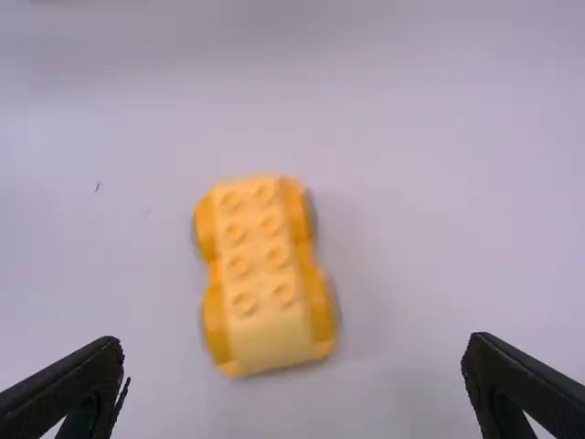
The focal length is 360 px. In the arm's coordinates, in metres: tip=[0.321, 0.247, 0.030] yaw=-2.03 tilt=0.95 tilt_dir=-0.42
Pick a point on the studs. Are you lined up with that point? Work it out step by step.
Studs: pixel (277, 258)
Where the gripper would land if lowered straight down: (304, 381)
Gap right in the picture ≈ -0.009 m
Gap up in the picture ≈ 0.043 m
Picture right, in the arm's axes = (cos(yaw), sin(yaw)) = (cos(-2.03), sin(-2.03)) = (-0.443, -0.896)
Picture up, in the arm's axes = (-sin(yaw), cos(yaw)) = (0.896, -0.443)
Move = gap right × picture right + gap up × picture up = -0.009 × (-0.443, -0.896) + 0.043 × (0.896, -0.443) = (0.043, -0.011) m
Goal = tip + move = (0.321, 0.247) + (0.043, -0.011) = (0.364, 0.236) m
Distance to move = √(0.043² + (-0.011)²) = 0.044 m
Lined up (within 0.02 m)? 0.044 ≥ 0.02, so no
